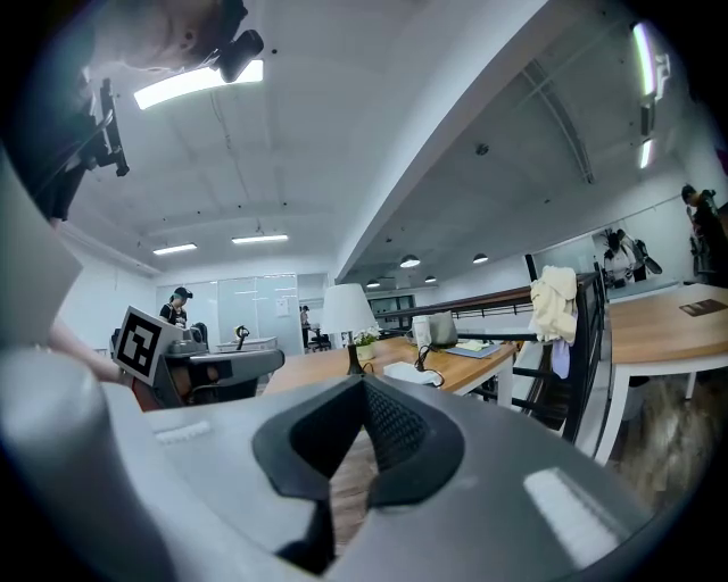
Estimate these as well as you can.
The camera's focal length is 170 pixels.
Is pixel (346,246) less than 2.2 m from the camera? Nope
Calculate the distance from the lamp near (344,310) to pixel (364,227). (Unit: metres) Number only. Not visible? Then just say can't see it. 2.00
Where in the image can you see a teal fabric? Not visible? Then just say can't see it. can't see it
